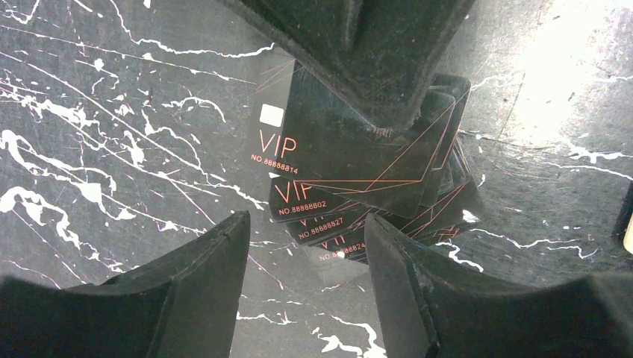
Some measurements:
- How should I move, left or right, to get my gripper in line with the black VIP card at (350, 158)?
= right
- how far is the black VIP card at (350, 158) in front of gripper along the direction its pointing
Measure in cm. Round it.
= 2
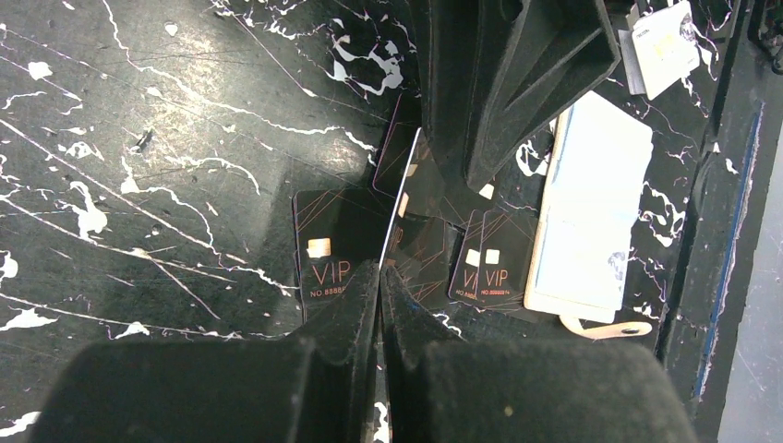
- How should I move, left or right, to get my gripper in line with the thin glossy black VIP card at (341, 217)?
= left
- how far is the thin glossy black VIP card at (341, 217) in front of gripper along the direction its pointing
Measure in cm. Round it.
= 5
